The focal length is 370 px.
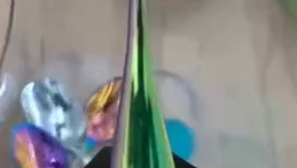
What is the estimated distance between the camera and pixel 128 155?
82 mm

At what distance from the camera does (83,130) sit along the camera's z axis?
0.272 metres

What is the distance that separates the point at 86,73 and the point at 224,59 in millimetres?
134

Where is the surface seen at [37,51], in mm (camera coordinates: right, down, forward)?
(-96, -28, 310)

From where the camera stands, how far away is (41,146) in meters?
0.249

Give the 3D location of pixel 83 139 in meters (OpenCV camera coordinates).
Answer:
(-0.049, 0.041, 0.271)

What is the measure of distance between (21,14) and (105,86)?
0.106m

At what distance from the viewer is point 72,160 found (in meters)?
0.264

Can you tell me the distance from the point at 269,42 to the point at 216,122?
11.5 cm

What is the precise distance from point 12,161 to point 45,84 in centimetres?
6.2

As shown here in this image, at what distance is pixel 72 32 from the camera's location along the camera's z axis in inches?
12.96

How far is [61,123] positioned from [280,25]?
0.260m

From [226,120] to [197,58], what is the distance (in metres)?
0.064

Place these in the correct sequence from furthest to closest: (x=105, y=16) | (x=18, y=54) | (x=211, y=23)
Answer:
(x=211, y=23), (x=105, y=16), (x=18, y=54)

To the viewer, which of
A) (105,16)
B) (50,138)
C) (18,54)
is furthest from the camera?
(105,16)

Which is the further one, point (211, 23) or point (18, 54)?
point (211, 23)

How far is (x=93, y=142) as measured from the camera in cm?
27.7

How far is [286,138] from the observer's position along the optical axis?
340 millimetres

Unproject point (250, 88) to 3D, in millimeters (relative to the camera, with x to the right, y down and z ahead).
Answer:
(92, 4, 357)

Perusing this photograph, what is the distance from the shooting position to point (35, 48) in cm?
31.0

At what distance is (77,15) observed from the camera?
0.340m

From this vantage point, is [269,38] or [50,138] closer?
[50,138]
